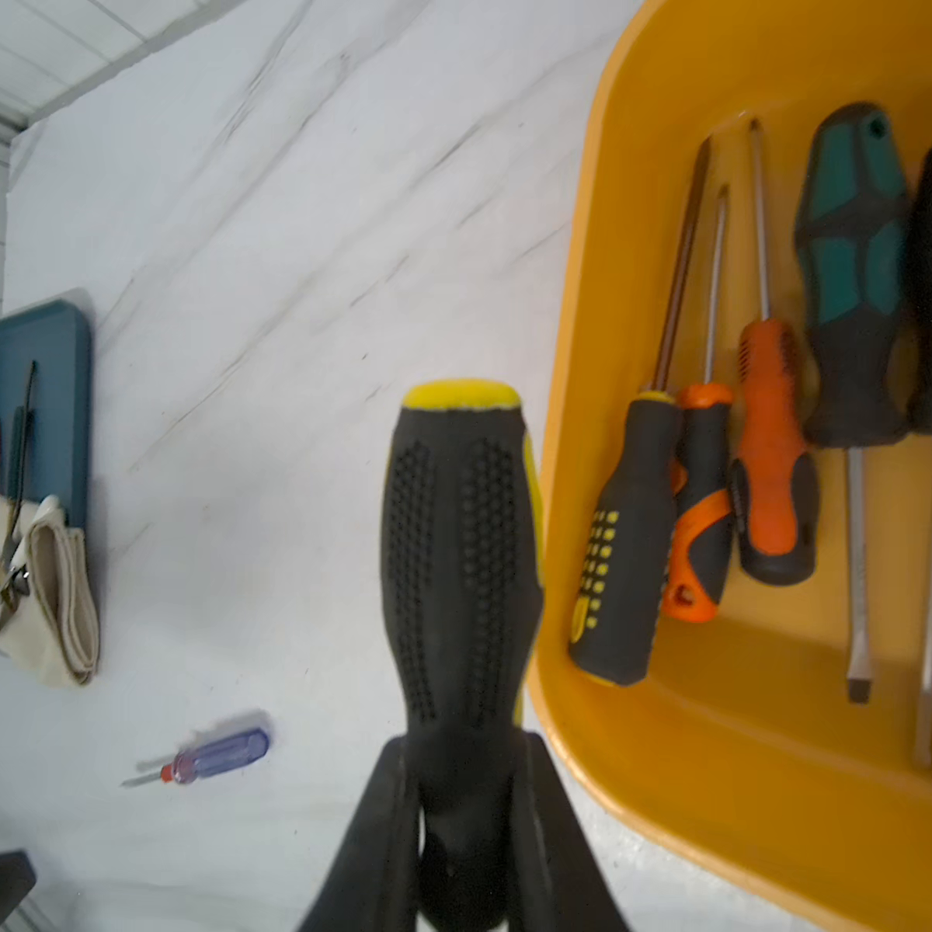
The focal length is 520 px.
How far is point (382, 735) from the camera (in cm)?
28.1
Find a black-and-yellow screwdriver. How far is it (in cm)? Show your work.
Pixel: (620, 587)
Opposite edges: (602, 679), (710, 148)
Size in pixels = √((710 - 602)² + (679 - 148)²) = 542 px
Physical size ≈ 18.9 cm
Distance from the camera = focal length × physical size / size in pixels = 520 × 18.9 / 542 = 18.1 cm
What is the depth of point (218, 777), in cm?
35.2
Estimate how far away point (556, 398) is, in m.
0.168
